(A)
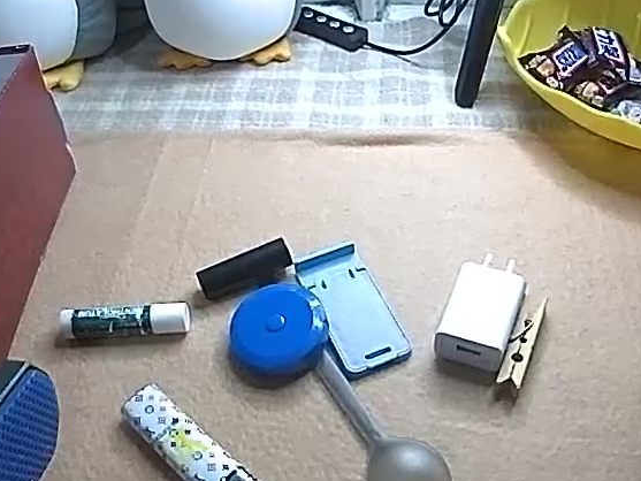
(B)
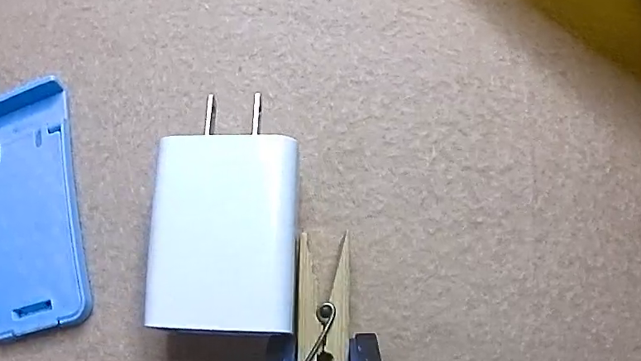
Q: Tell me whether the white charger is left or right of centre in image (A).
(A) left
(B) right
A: (B) right
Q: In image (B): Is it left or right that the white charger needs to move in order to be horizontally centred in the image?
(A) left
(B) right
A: (B) right
